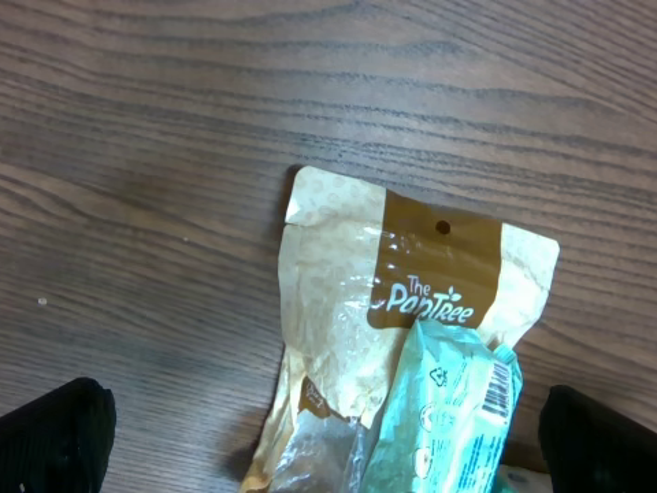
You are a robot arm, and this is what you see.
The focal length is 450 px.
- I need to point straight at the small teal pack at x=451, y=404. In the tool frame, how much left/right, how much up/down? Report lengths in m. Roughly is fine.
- To line the gripper up with the small teal pack at x=451, y=404 in its own frame, it should move 0.06 meters right and 0.08 meters down.
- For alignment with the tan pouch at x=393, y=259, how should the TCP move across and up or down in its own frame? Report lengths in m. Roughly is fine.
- In the gripper frame, pointing the fingers straight at the tan pouch at x=393, y=259 calls for a shift of 0.03 meters right and 0.02 meters down.
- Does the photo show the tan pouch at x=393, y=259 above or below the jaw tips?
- The tan pouch at x=393, y=259 appears above the jaw tips in the photo.
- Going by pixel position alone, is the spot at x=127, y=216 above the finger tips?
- Yes.
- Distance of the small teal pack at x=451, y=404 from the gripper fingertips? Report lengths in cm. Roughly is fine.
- Something like 13 centimeters.
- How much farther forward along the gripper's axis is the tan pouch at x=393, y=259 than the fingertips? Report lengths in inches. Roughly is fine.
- That'd be 4 inches.
